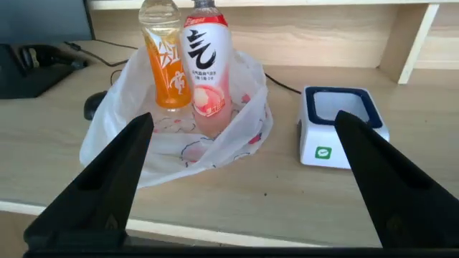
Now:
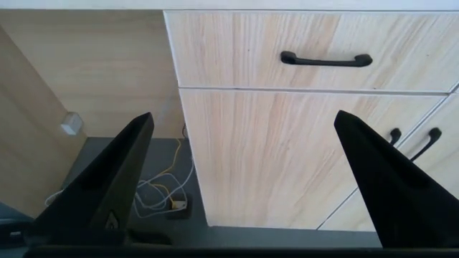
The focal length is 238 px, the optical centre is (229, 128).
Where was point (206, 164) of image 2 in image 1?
out of view
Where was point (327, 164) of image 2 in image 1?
out of view
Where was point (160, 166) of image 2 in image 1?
out of view
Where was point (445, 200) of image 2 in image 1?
on the gripper
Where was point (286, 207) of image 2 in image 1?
out of view
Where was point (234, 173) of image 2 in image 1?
out of view
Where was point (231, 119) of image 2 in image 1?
out of view
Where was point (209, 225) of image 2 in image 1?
out of view
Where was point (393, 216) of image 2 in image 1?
on the gripper
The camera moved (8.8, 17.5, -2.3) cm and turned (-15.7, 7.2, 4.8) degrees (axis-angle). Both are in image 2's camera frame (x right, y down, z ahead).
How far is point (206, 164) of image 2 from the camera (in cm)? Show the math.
Match in image 1: out of view, so can't triangulate
Depth by eye ≈ 60.1 cm
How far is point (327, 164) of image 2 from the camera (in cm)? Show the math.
Match in image 1: out of view, so can't triangulate
Depth by eye ≈ 59.5 cm
